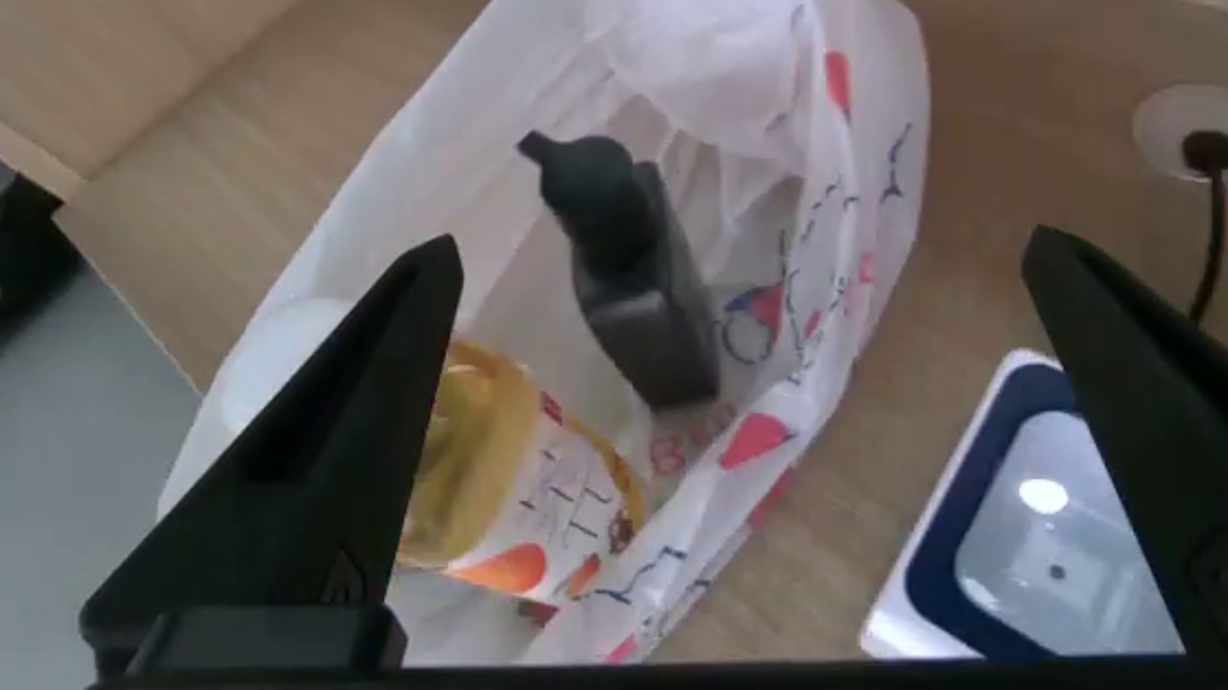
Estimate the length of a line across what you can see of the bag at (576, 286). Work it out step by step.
True size ≈ 20.2 cm
Opposite edges: (372, 146), (807, 444)
Size in the image = √((807 - 372)² + (444 - 146)²) = 527 px
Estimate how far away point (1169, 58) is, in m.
0.36
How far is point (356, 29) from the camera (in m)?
0.52
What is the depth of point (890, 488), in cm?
27.6
